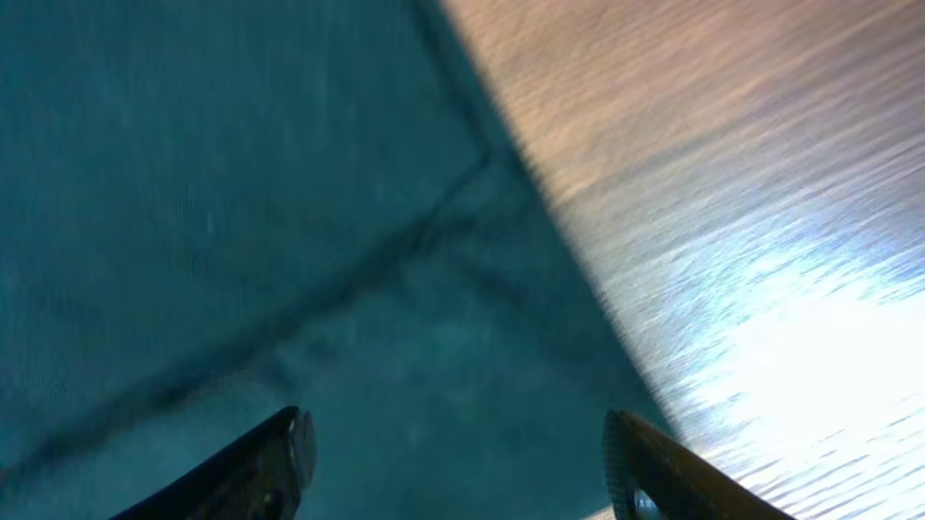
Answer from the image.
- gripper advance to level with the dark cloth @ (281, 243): 2.9 inches.
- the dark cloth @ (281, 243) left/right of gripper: Left.
